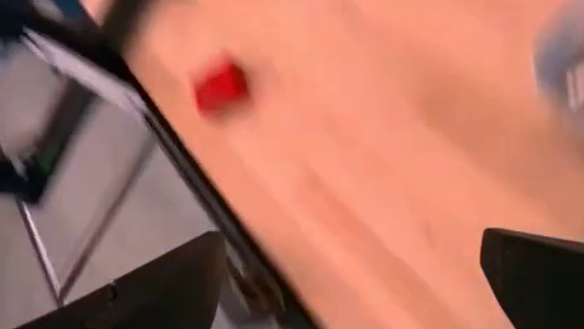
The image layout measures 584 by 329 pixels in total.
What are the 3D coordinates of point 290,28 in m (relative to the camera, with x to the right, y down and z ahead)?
(-0.001, -0.135, 0.414)

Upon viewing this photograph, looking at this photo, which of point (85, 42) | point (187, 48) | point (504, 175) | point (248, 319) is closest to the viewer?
point (504, 175)

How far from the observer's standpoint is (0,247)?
2756mm

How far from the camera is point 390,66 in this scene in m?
0.342

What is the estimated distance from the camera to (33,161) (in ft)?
2.215

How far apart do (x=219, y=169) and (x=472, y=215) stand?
0.267 metres

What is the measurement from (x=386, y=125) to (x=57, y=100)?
54.3 cm

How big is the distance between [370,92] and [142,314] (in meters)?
0.309

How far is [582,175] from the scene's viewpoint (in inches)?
9.82

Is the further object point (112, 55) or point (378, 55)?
point (112, 55)

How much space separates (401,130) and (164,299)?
28.2 cm

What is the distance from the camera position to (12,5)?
520 millimetres

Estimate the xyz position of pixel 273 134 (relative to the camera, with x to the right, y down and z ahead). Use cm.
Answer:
(-1.7, -3.0, 41.0)

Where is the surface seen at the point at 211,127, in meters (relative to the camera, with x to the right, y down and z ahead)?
(-0.088, -0.041, 0.465)

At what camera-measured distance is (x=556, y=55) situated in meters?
0.265

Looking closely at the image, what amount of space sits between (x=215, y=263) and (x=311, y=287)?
10.94 inches

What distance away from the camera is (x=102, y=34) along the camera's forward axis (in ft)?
1.984

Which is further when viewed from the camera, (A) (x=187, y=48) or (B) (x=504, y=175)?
(A) (x=187, y=48)

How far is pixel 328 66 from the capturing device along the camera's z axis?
0.379m

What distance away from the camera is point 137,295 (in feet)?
0.231

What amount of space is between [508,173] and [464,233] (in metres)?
0.052

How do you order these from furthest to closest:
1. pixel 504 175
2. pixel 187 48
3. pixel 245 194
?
pixel 187 48 → pixel 245 194 → pixel 504 175

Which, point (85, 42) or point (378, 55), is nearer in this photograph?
point (378, 55)
